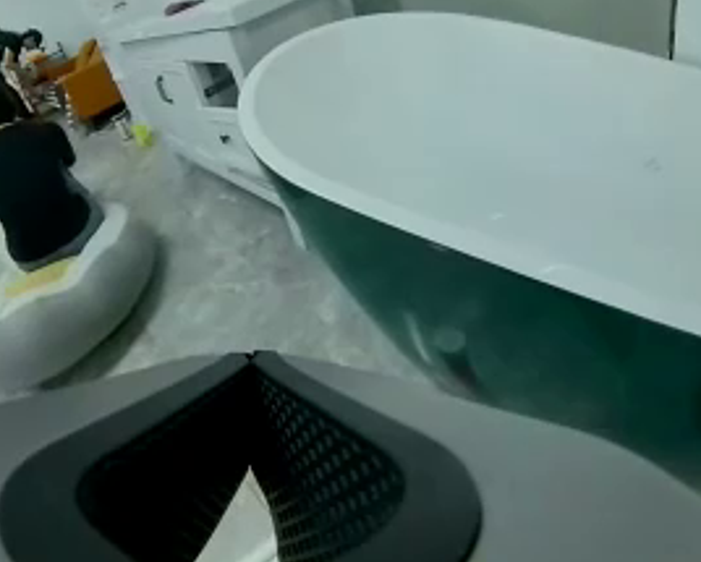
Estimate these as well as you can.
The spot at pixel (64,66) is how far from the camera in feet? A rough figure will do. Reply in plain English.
Roughly 11 ft.
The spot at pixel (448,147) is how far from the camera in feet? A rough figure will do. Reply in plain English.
Roughly 3 ft.
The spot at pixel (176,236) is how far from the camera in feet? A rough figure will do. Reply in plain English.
Roughly 5 ft.
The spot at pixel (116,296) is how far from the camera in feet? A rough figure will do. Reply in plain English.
Roughly 4 ft.
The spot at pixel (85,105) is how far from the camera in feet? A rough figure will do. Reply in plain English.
Roughly 8 ft.
